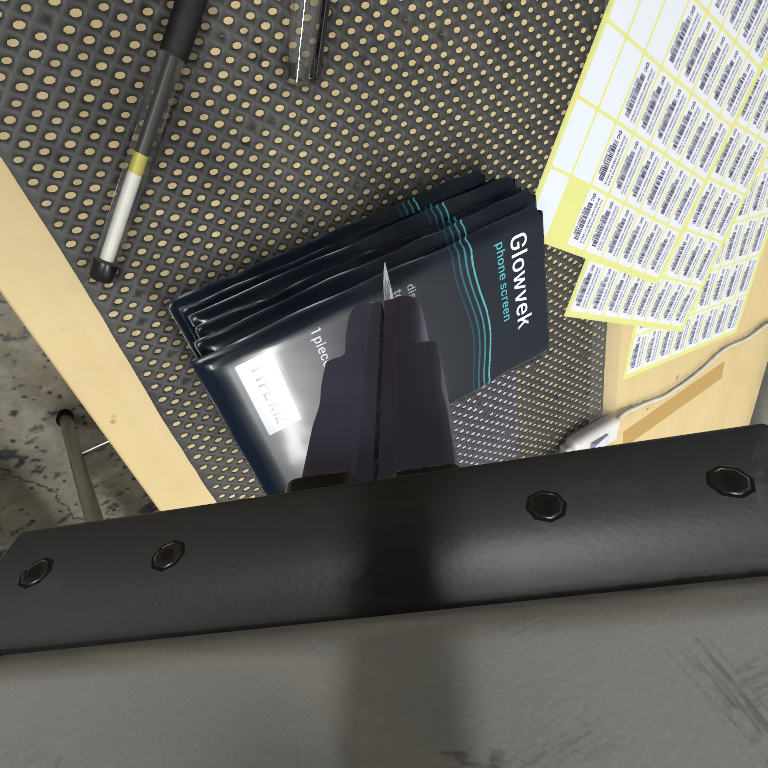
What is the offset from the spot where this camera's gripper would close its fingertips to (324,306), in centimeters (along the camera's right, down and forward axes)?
(-2.7, -1.6, 5.5)

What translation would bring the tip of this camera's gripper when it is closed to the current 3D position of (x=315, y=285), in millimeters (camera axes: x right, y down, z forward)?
(-32, -26, 61)

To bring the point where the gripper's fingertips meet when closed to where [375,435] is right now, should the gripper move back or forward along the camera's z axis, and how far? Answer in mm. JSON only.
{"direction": "back", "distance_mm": 55}

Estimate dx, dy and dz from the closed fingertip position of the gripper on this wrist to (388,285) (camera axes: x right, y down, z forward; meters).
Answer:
(0.000, -0.017, 0.018)

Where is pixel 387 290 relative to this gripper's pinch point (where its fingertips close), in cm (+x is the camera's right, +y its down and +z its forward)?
(-0.1, -1.4, 1.2)

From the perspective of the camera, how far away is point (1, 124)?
17.2 cm

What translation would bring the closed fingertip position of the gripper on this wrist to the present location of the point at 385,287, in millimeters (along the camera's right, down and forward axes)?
(-1, -14, 7)

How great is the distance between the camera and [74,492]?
39.60 inches

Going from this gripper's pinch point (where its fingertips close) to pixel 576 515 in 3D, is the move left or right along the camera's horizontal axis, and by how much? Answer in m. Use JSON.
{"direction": "right", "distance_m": 0.021}

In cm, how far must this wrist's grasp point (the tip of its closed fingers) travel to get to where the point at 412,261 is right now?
7.8

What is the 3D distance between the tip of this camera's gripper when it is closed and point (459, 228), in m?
0.104

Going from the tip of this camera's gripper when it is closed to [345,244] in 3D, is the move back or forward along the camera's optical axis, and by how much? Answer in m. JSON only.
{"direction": "forward", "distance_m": 0.085}

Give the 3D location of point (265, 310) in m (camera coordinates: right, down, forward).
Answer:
(-0.051, -0.031, 0.206)

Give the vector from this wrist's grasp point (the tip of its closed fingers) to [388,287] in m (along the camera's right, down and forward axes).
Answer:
(0.000, -0.016, 0.017)

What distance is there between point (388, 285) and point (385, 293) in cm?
1.6

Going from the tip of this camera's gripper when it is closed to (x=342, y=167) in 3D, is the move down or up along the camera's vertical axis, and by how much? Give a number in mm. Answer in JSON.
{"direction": "up", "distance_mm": 88}

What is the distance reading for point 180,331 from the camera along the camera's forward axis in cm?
23.3

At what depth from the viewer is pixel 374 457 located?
0.301 feet
